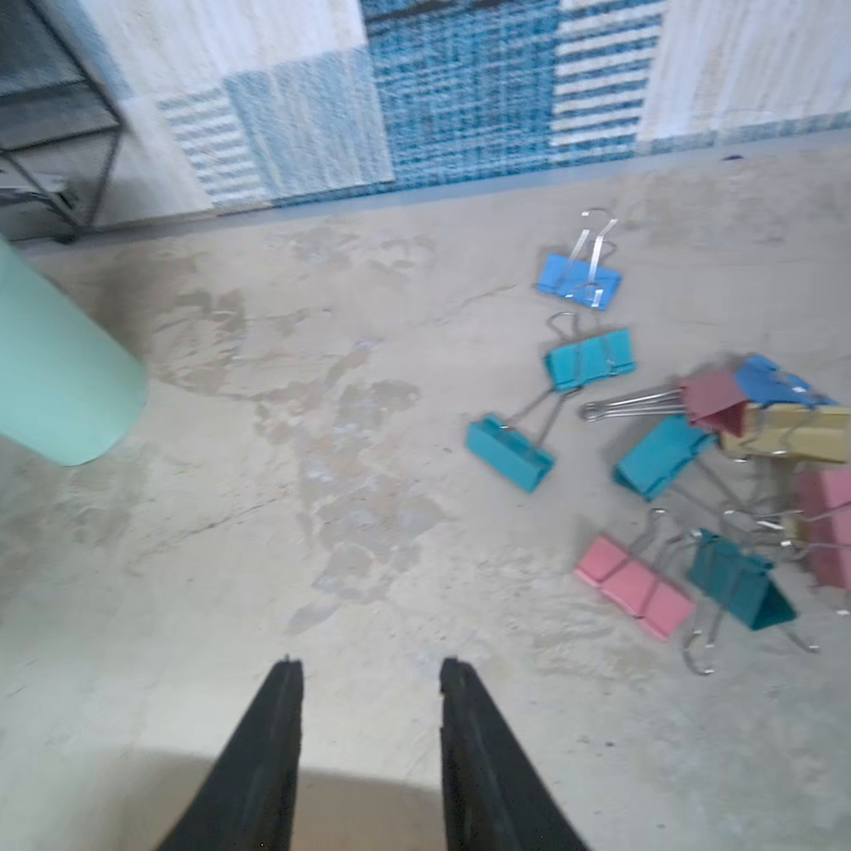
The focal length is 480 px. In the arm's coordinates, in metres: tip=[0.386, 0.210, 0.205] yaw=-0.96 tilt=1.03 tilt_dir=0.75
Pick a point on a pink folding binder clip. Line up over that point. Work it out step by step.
Pink folding binder clip: pixel (612, 569)
Going straight down, the gripper lands at: (454, 722)
Offset right in the picture ≈ 0.090 m
Offset up in the picture ≈ 0.065 m
Picture right, in the arm's axes = (cos(yaw), sin(yaw)) = (cos(-0.96), sin(-0.96)) = (0.574, -0.819)
Picture up, in the arm's axes = (-sin(yaw), cos(yaw)) = (0.819, 0.574)
Move = offset right × picture right + offset up × picture up = 0.090 × (0.574, -0.819) + 0.065 × (0.819, 0.574) = (0.105, -0.036) m
Goal = tip + move = (0.386, 0.210) + (0.105, -0.036) = (0.491, 0.174) m
Length of the move = √(0.105² + (-0.036)²) = 0.111 m
Lined up to begin with (within 0.02 m)? 0.111 ≥ 0.02, so no
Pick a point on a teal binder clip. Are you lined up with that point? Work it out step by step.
Teal binder clip: pixel (588, 359)
Going straight down, the gripper lands at: (454, 722)
Offset right in the picture ≈ 0.104 m
Offset up in the picture ≈ 0.189 m
Picture right, in the arm's axes = (cos(yaw), sin(yaw)) = (cos(-0.96), sin(-0.96)) = (0.574, -0.819)
Picture up, in the arm's axes = (-sin(yaw), cos(yaw)) = (0.819, 0.574)
Move = offset right × picture right + offset up × picture up = 0.104 × (0.574, -0.819) + 0.189 × (0.819, 0.574) = (0.214, 0.023) m
Goal = tip + move = (0.386, 0.210) + (0.214, 0.023) = (0.600, 0.233) m
Length of the move = √(0.214² + 0.023²) = 0.215 m
Lined up (within 0.02 m)? 0.215 ≥ 0.02, so no
